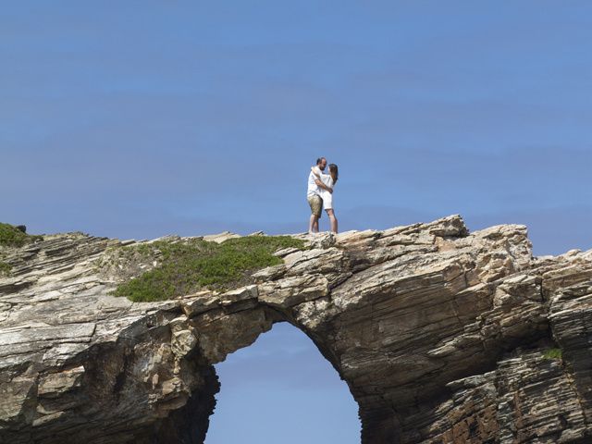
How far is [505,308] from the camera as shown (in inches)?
2441

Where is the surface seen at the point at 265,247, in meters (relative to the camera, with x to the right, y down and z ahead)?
(-1.36, 1.11, 66.88)

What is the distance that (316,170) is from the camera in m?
67.6

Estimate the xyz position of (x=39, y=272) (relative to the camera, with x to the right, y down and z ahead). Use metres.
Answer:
(-11.51, 2.26, 68.44)

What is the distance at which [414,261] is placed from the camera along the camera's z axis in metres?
63.1

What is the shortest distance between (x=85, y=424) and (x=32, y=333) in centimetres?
428

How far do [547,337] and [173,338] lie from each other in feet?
50.2

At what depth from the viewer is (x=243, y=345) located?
2525 inches

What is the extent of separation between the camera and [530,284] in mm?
61969

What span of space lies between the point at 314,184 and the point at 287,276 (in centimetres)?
561

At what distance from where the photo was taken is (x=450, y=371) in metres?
62.8

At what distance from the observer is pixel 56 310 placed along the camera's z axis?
64000mm

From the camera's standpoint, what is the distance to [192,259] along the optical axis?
219ft

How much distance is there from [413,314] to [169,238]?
13.0 meters

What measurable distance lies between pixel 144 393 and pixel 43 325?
199 inches

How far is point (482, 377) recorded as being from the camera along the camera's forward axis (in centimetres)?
6194

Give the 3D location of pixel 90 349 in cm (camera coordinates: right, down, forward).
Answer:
(-825, 510, 6112)

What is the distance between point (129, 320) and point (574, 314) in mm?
17973
